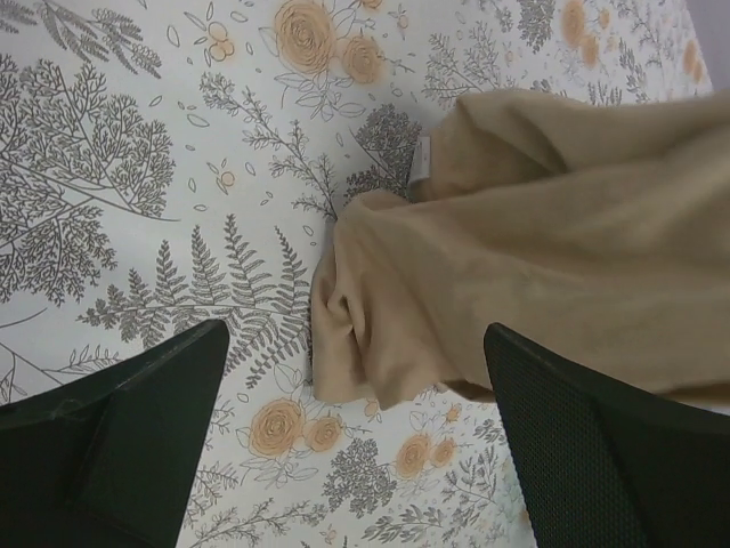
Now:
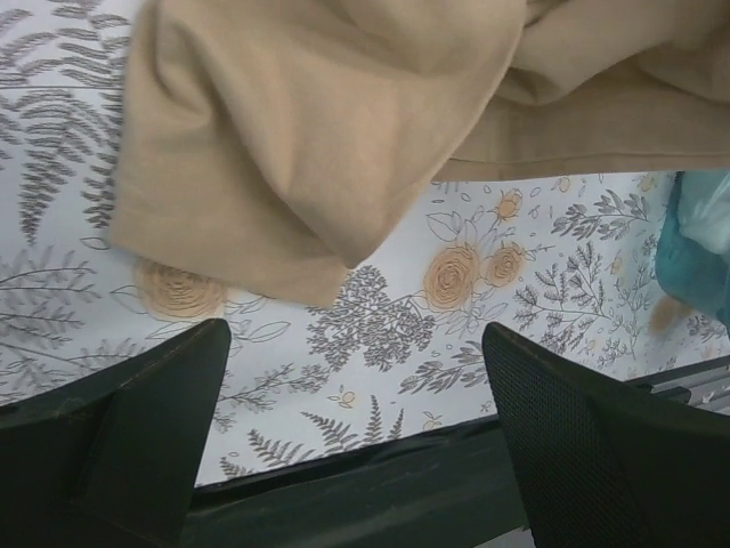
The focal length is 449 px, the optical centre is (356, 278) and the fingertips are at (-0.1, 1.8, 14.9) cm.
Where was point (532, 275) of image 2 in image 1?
[457, 463]
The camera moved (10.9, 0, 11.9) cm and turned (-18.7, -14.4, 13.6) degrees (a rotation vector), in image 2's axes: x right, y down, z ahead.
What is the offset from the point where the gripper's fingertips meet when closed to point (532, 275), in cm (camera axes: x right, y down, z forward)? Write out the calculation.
Match in image 1: (457, 463)
Lens distortion: small
Without the rotation = (457, 463) rotated by (18.7, 14.4, -13.6) degrees = (599, 275)
Shift in x = 599 − 532 = 67 px
Pixels from centre = 599 − 356 = 243 px
Depth = (focal length × move right − pixels from centre × move ahead) / shift = (449 × 10.9 − 243 × 11.9) / 67 = (4894.1 − 2891.7) / 67 = 2002.4 / 67 = 29.9 cm
Right of the camera = (x − centre x) × depth / focal length = (532 − 356) × 29.9 / 449 = 11.7 cm
Down from the camera = (y − centre y) × depth / focal length = (275 − 278) × 29.9 / 449 = -0.2 cm
Offset = (right, down, depth) − fingertips = (11.7, -0.2, 29.9) − (-0.1, 1.8, 14.9) = (11.8, -2.0, 15.0) cm
Between the fingers? no
